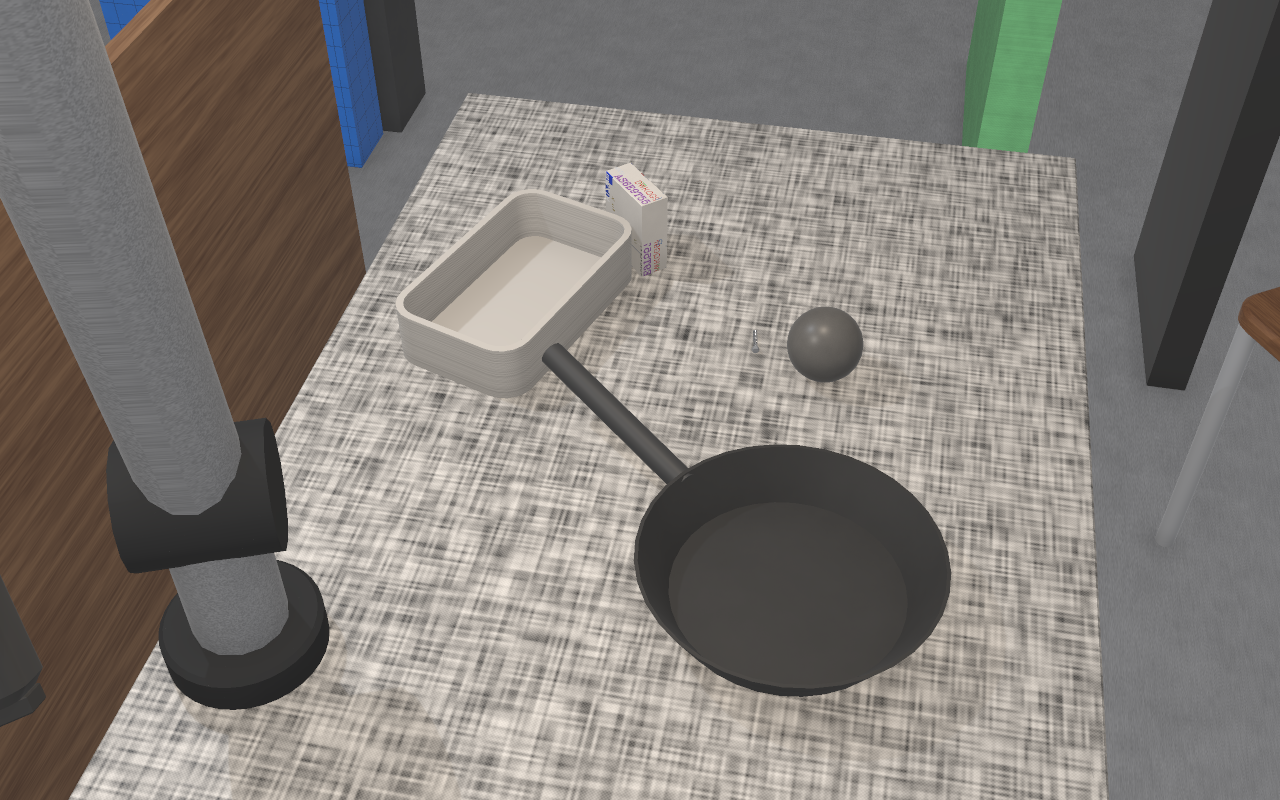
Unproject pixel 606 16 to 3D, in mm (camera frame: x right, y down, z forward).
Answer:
(-81, -931, 3315)

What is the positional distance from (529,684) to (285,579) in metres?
0.203

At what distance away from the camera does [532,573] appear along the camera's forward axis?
1083mm

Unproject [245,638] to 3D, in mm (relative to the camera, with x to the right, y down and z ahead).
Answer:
(-282, 170, 974)

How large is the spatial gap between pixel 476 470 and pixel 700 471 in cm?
19.7

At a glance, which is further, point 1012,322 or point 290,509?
point 1012,322

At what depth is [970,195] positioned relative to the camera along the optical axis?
1.462 metres

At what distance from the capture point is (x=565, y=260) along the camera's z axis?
1.375m

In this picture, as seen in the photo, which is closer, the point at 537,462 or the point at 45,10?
the point at 45,10

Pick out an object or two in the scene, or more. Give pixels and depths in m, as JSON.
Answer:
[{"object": "ball", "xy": [825, 344], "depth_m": 1.199}, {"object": "bin", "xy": [515, 291], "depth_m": 1.338}]

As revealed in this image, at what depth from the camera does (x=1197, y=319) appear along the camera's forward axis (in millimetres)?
2233

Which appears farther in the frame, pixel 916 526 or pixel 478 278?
pixel 478 278

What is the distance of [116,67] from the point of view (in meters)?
1.190

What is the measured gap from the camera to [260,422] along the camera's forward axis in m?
0.912

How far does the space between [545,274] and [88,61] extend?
757mm

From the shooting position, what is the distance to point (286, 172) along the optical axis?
61.56 inches

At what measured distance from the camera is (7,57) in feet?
1.922

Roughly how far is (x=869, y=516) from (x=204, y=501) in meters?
0.523
